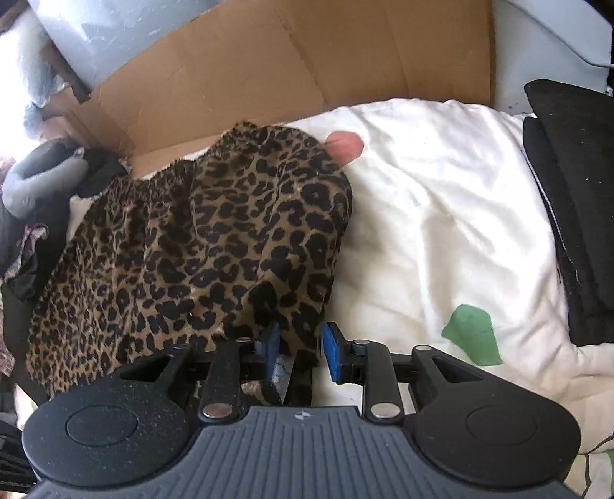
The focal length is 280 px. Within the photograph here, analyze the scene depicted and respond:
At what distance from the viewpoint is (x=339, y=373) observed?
0.09 m

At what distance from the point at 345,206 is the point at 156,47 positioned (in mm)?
432

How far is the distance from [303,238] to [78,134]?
762mm

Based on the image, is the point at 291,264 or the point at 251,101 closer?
the point at 291,264

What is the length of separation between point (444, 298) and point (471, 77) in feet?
0.89

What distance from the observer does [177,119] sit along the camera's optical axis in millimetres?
481

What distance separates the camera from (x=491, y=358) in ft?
0.48

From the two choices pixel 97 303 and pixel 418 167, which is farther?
pixel 97 303

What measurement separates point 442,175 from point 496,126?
101mm

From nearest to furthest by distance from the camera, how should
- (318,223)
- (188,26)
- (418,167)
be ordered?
(318,223), (418,167), (188,26)

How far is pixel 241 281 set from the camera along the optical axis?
0.813ft

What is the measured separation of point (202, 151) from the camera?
42.7 centimetres

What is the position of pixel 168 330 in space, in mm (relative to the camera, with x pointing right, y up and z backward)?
(-125, -65, -237)

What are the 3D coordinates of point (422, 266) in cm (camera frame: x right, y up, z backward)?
(8.5, -0.5, -19.6)

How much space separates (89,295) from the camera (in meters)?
0.32

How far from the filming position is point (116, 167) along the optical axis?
553 millimetres

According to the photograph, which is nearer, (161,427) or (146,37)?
(161,427)

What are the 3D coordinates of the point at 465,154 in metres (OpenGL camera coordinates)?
(0.156, 0.102, -0.233)

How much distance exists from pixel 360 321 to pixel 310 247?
0.07 m

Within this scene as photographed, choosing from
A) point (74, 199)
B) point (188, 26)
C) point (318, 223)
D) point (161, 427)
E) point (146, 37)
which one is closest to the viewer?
point (161, 427)

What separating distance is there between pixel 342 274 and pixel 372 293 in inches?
1.14

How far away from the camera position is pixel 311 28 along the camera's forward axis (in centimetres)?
25.4

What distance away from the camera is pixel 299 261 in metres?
0.20
